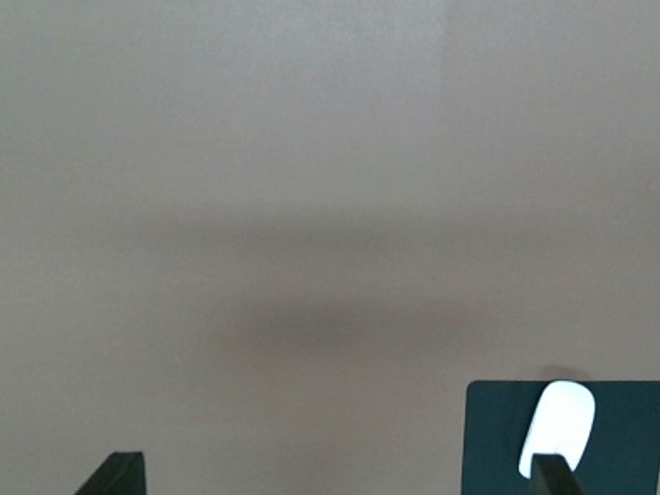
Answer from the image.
Depth to pixel (420, 489), please. (in centimetres) Answer in JSON.
Answer: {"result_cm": 68.2}
Depth to pixel (610, 265), please. (in centimetres) Answer in JSON.
Answer: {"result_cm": 60.9}
Depth to pixel (153, 458), please. (in centimetres) Answer in JSON.
Answer: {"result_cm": 68.5}
Depth to pixel (570, 331), please. (in centimetres) Answer in JSON.
Answer: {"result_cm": 62.8}
